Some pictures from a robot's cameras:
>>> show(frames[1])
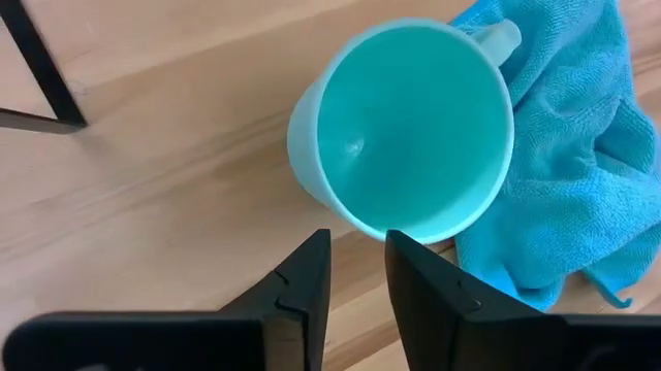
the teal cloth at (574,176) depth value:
217 mm
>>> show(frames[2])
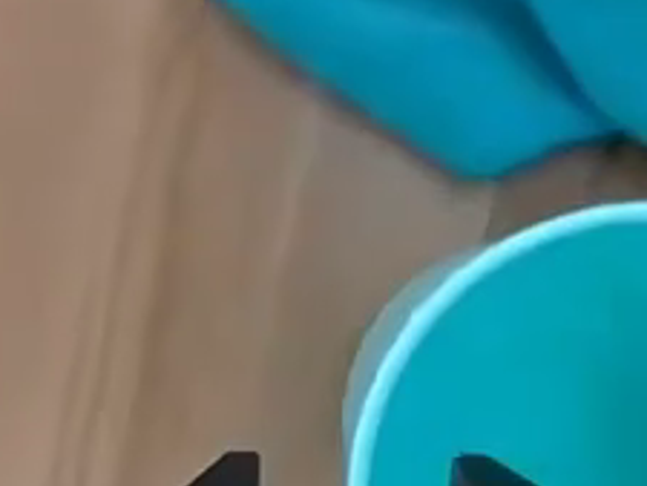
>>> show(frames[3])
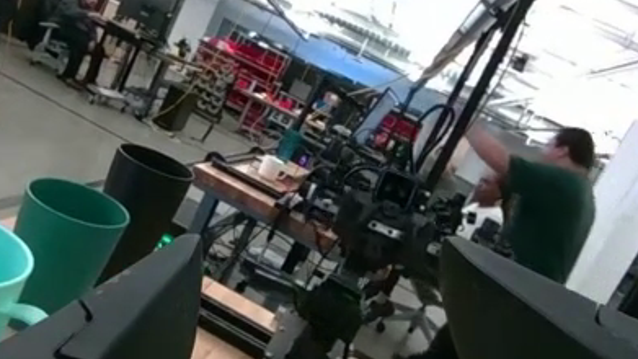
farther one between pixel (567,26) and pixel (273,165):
pixel (567,26)
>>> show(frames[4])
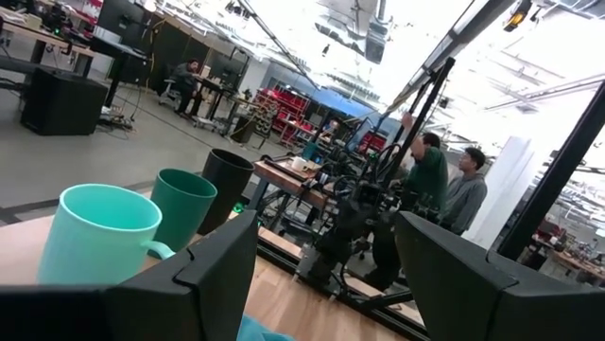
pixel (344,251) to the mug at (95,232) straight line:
613 mm
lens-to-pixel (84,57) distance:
3434 mm
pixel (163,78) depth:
5352 mm
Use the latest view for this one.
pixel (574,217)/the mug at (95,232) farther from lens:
pixel (574,217)
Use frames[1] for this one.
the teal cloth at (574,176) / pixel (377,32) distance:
172 mm
